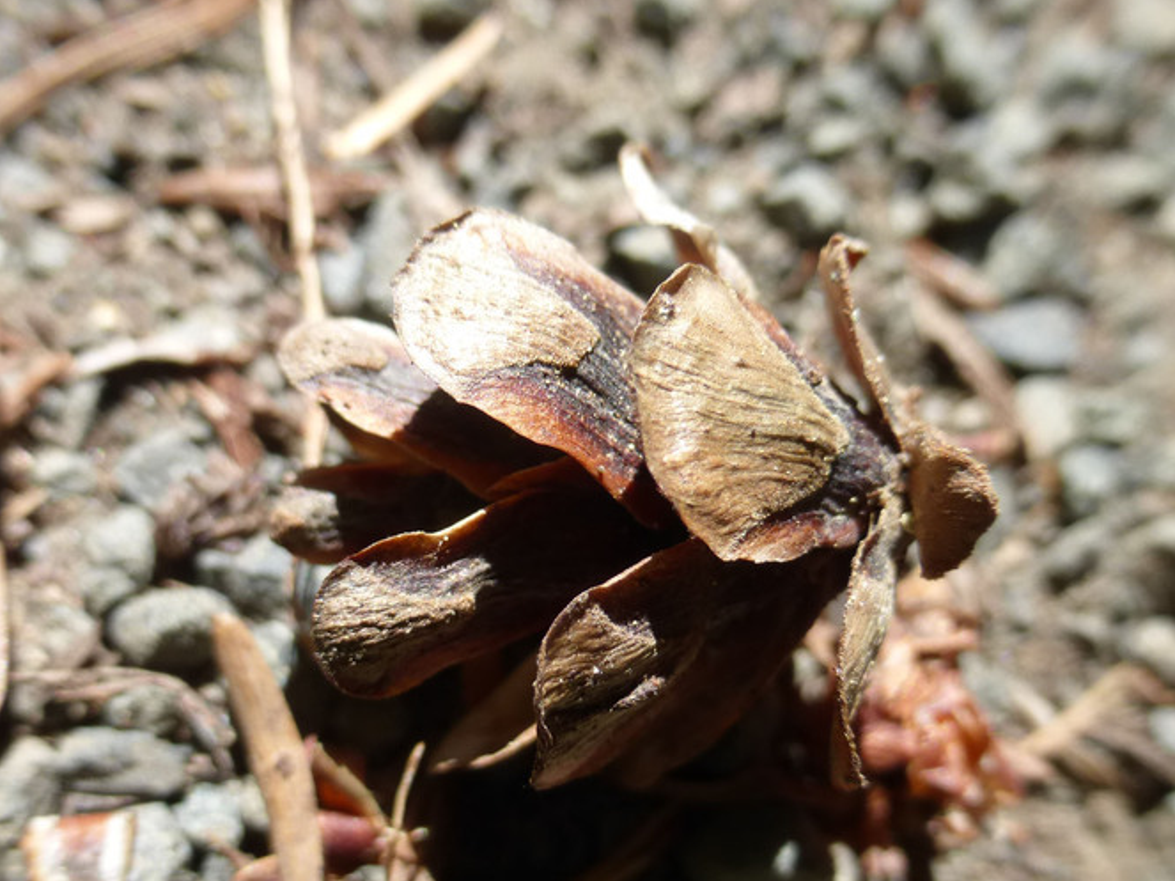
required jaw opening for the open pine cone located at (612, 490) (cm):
1.7
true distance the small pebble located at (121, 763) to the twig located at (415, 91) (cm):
2.8
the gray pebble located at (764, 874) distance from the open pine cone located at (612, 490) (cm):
1.5
